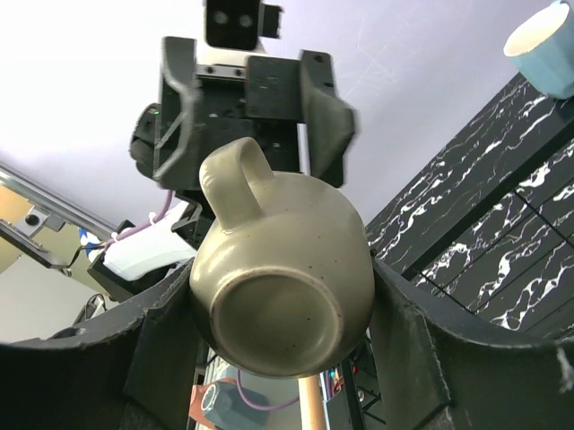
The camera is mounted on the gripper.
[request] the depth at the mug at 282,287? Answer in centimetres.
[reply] 9.8 cm, roughly.
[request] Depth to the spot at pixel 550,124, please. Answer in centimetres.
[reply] Somewhere near 51.1 cm.
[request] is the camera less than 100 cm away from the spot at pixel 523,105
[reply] Yes
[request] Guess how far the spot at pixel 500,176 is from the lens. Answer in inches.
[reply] Approximately 20.9 in.
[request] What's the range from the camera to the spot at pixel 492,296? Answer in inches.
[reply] It's roughly 17.0 in from the lens.
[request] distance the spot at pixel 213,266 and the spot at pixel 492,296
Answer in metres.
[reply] Roughly 0.437 m in a straight line.
